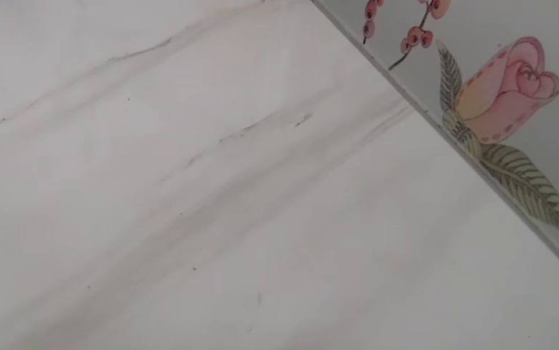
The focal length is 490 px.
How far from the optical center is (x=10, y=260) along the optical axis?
181 mm

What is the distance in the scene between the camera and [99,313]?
0.18 m

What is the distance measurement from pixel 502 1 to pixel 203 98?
0.21m

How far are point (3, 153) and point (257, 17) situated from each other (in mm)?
224

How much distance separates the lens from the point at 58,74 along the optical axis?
28.1 centimetres

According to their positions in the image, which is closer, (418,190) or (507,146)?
(418,190)

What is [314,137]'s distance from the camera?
289 millimetres

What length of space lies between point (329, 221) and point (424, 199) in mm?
55

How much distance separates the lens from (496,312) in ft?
0.76

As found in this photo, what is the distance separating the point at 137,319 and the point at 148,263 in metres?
0.03

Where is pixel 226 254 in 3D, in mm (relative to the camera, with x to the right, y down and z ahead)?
(-25, 32, 213)

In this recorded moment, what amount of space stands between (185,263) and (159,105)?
11.0 cm

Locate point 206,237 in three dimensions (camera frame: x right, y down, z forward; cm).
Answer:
(-3.4, 2.6, 21.7)

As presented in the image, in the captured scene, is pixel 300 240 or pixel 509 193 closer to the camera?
pixel 300 240

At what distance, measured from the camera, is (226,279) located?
0.669 feet

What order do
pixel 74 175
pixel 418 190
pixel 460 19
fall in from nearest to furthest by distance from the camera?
pixel 74 175 < pixel 418 190 < pixel 460 19

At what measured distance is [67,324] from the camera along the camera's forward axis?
0.17 m

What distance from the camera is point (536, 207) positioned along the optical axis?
35.8cm

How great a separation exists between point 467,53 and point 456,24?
2.2 cm

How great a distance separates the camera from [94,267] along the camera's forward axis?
0.624ft

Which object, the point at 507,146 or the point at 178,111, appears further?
the point at 507,146

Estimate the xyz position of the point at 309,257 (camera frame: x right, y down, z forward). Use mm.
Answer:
(10, 34, 225)

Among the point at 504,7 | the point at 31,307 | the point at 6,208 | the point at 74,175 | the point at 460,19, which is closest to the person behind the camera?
the point at 31,307
